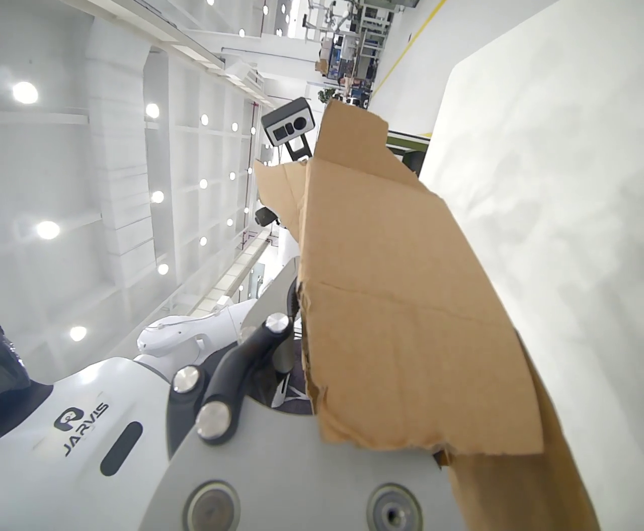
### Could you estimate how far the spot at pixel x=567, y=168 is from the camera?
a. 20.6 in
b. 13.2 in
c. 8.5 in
c

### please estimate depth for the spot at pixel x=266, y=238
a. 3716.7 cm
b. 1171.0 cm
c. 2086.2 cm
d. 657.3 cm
d

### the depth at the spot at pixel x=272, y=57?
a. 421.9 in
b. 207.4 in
b

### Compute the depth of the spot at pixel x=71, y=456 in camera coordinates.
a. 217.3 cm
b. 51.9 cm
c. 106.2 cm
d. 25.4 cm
d

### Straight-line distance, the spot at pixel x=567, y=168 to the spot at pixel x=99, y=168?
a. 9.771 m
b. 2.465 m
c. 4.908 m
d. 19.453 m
c

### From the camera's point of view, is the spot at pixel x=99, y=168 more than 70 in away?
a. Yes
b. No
a

